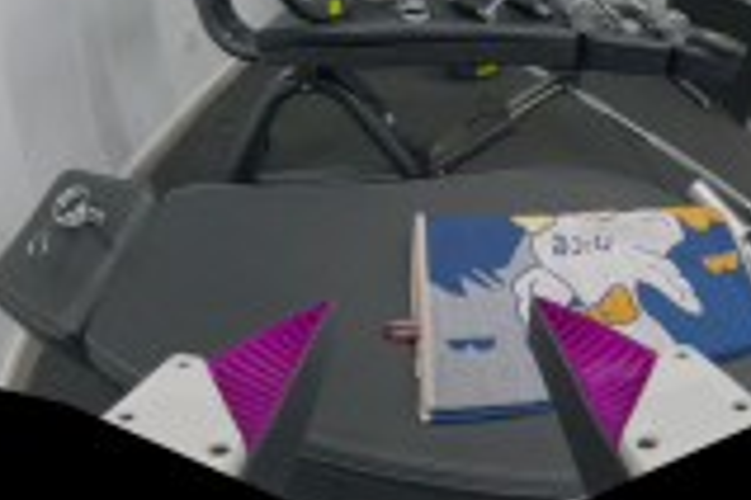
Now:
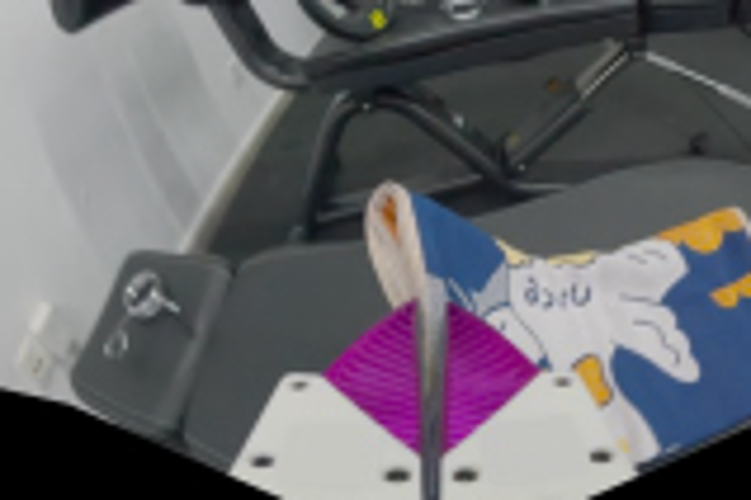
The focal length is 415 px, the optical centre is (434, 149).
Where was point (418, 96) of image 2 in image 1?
[356, 88]
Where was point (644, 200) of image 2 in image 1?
[543, 194]
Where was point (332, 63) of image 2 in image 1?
[285, 37]
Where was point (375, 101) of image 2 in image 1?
[316, 84]
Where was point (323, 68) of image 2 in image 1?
[275, 40]
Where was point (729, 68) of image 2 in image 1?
[663, 124]
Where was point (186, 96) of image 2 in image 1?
[139, 49]
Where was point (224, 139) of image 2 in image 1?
[164, 99]
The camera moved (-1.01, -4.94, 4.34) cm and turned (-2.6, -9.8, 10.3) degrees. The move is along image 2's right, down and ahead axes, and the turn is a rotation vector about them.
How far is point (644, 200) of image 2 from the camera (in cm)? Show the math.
Same point in image 1: (543, 194)
Lens distortion: too large to triangulate
Depth ≈ 36.8 cm
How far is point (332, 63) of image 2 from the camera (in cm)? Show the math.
Same point in image 1: (285, 37)
Lens distortion: too large to triangulate
Depth ≈ 74.1 cm
